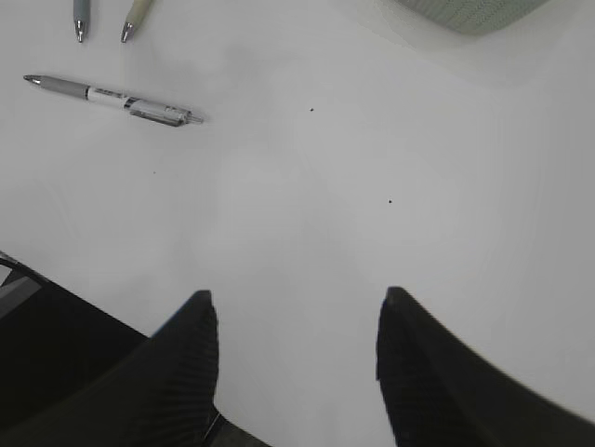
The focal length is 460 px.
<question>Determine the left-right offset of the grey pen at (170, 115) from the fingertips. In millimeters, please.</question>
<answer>Left 99 millimeters.</answer>
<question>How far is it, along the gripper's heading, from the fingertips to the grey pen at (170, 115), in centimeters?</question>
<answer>28.5 centimeters.</answer>
